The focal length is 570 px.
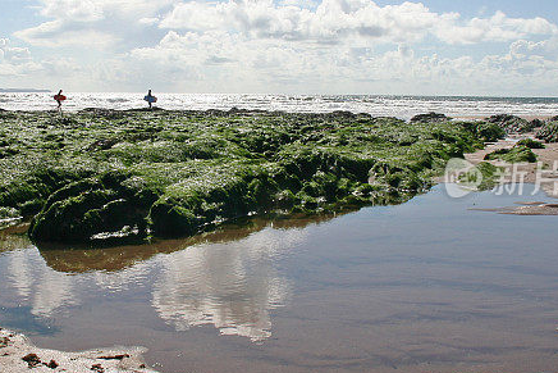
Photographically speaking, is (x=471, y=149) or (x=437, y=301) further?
(x=471, y=149)

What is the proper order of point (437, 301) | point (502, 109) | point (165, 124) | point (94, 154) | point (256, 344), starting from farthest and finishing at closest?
1. point (502, 109)
2. point (165, 124)
3. point (94, 154)
4. point (437, 301)
5. point (256, 344)

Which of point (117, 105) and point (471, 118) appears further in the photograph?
point (117, 105)

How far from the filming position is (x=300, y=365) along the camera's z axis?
4323mm

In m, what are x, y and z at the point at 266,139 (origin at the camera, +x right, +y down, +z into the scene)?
(-0.40, -1.43, 17.21)

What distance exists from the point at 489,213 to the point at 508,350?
619 centimetres

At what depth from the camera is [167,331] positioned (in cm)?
489

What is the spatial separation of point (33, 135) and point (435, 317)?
14232mm

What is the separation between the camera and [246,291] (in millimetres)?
6024

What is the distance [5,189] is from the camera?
34.0 feet

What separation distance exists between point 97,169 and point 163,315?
23.5 feet

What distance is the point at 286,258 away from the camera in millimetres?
7402

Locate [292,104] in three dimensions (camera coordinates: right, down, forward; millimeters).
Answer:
(1448, -9874, 69071)

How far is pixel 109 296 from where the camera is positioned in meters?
5.76

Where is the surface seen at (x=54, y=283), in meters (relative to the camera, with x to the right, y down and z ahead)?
(-2.51, 1.09, 6.15)

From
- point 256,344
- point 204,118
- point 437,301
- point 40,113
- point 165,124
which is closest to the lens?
point 256,344

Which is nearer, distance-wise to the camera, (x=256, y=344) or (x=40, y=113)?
(x=256, y=344)

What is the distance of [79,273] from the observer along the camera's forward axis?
656 cm

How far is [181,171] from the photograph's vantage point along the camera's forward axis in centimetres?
1093

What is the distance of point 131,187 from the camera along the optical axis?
9039 mm

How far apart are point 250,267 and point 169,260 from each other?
1.08 m

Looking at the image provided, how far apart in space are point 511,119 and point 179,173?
2792 cm

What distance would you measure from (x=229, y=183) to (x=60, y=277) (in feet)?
14.8
